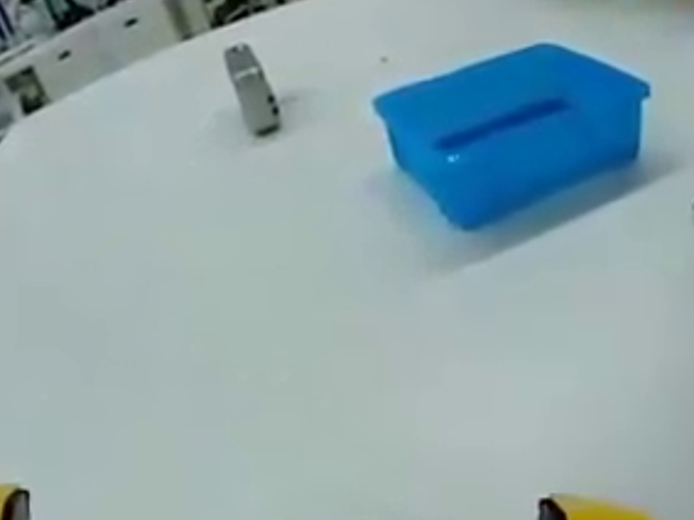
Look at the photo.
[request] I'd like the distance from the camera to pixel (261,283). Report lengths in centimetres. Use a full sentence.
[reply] Relative to the camera, pixel (261,283) sits at a depth of 32.1 cm.
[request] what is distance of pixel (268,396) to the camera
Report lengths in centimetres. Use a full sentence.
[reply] Along the camera's viewing axis, pixel (268,396) is 25.2 cm out.
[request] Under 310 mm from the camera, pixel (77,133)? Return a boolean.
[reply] False
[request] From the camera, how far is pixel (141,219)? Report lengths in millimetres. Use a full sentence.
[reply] The camera sees pixel (141,219) at a depth of 428 mm.
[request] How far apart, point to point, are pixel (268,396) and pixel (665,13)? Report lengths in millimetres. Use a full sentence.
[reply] The real-world distance between pixel (268,396) and pixel (665,13) is approximately 663 mm.
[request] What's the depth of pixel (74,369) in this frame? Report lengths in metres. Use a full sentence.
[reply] The camera is separated from pixel (74,369) by 0.298 m.
